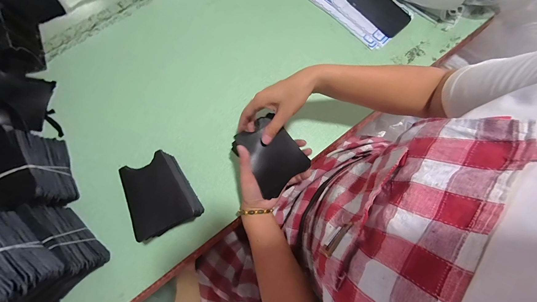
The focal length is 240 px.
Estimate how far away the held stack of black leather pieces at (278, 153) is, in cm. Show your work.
Edges: (235, 135), (280, 192)
True size: about 12.9 cm
Apparent size = sqrt((280 - 235)^2 + (192 - 135)^2) = 73 px
Depth = focal length * true size / apparent size = 240 * 12.9 / 73 = 42.4 cm
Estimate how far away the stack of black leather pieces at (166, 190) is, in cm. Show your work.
Edges: (126, 166), (159, 236)
True size: about 13.6 cm
Apparent size = sqrt((159 - 126)^2 + (236 - 166)^2) = 77 px
Depth = focal length * true size / apparent size = 240 * 13.6 / 77 = 42.4 cm
